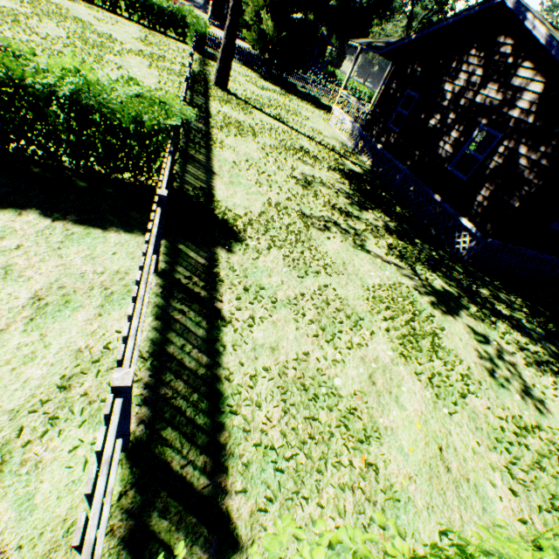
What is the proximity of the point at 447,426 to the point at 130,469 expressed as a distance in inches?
172

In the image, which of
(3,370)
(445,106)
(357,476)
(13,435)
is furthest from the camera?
(445,106)

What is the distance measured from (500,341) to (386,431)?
15.7 ft

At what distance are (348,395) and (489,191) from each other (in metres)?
8.78

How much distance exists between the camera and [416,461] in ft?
12.2

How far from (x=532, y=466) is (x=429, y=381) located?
177 cm

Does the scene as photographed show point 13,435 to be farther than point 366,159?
No

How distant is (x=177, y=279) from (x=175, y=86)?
12.2m

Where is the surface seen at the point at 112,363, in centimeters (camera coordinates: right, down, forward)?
(-193, 97, 323)

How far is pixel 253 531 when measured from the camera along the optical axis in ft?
8.59

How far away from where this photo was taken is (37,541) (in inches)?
83.9

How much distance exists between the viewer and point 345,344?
4789mm

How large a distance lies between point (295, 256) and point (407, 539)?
15.4 feet

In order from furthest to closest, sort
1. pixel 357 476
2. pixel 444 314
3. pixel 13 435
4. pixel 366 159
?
pixel 366 159 → pixel 444 314 → pixel 357 476 → pixel 13 435

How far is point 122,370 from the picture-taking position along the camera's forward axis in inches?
74.3

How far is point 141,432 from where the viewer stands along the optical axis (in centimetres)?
286

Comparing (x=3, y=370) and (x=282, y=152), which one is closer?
(x=3, y=370)

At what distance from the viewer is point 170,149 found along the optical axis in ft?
16.5

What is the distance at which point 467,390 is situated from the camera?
501cm

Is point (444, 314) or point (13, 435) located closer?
point (13, 435)

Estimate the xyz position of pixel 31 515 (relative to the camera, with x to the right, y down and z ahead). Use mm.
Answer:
(-1964, 1867, 2209)

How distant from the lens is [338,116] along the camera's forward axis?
738 inches

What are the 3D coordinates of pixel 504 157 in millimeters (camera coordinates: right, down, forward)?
(6972, -3777, 8664)
